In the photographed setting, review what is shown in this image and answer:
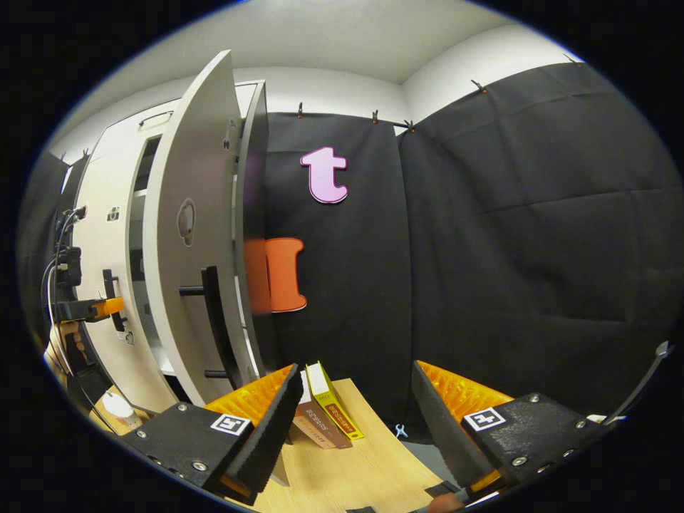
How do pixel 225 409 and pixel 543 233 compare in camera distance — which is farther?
pixel 543 233

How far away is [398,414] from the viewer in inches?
38.91

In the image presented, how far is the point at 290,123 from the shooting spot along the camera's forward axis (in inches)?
36.66

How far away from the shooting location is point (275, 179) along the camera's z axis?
90.3 cm

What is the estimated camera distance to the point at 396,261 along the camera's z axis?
3.604ft

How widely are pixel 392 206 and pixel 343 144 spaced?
1.480ft

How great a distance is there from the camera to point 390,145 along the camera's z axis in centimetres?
112.1

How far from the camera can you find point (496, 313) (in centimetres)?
65.7

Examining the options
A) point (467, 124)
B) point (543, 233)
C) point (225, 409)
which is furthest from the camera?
point (467, 124)

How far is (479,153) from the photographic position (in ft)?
2.17

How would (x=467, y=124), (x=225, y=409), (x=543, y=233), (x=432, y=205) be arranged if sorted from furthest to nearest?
(x=432, y=205) > (x=467, y=124) > (x=543, y=233) > (x=225, y=409)

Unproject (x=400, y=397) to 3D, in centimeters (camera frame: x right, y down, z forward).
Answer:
(32.6, 90.9, 103.6)

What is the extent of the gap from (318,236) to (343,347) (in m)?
0.57

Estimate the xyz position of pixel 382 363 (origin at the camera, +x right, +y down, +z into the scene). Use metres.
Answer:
(0.198, 0.608, 1.020)

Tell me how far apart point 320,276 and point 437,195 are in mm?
664

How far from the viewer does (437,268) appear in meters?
0.96

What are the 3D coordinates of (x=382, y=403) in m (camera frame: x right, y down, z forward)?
(0.212, 0.917, 0.996)

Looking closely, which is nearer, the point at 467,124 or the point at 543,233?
the point at 543,233

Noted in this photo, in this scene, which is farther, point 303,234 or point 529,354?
point 303,234

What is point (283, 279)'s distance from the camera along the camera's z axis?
82.8cm

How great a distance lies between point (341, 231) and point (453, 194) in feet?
1.73

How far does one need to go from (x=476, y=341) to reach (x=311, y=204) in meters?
0.96

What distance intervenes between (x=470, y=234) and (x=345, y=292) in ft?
1.95
